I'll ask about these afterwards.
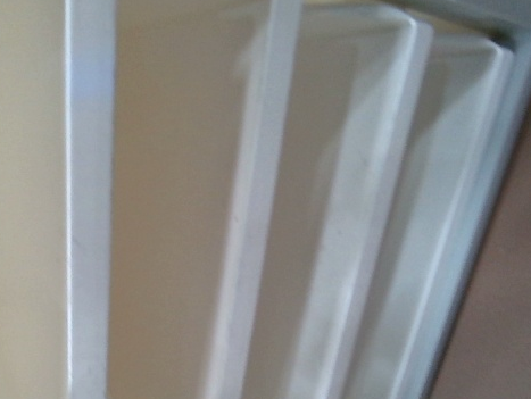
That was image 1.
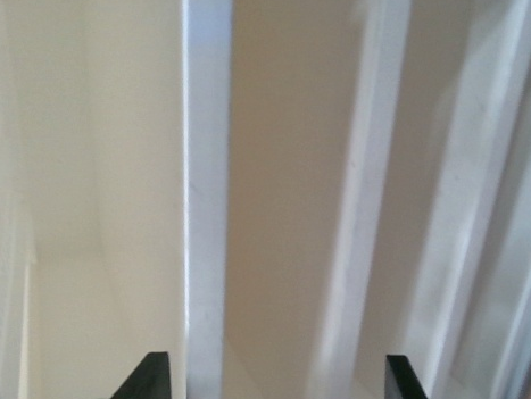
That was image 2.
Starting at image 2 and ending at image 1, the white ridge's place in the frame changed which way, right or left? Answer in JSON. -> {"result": "left"}
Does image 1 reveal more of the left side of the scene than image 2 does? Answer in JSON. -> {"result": "no"}
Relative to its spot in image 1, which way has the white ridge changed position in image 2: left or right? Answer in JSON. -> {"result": "right"}
